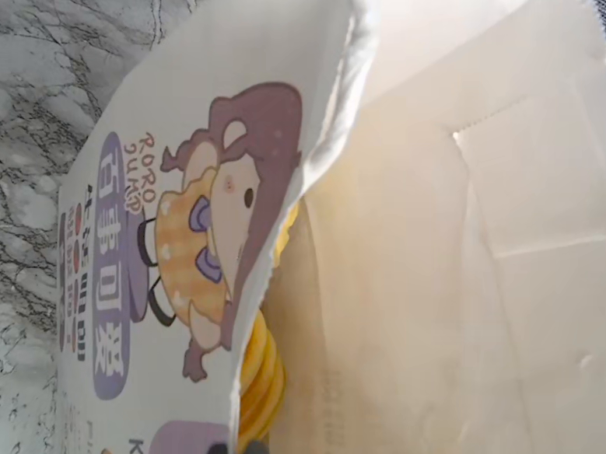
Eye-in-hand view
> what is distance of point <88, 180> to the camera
Close to 0.205 meters.
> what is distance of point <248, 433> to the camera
Close to 0.247 meters.
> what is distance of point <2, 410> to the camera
Close to 0.277 meters.
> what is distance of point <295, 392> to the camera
Close to 0.250 meters.
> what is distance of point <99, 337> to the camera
Close to 0.165 meters.
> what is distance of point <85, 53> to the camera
Close to 0.335 meters.
